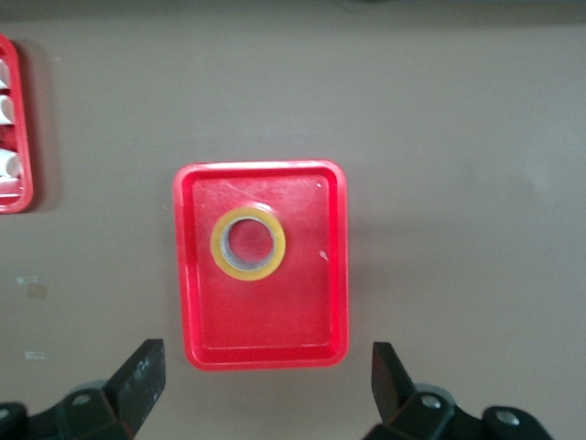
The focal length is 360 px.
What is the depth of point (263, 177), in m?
0.57
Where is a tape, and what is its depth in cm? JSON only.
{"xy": [241, 269], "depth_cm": 53.4}
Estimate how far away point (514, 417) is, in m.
0.10
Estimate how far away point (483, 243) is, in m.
0.59
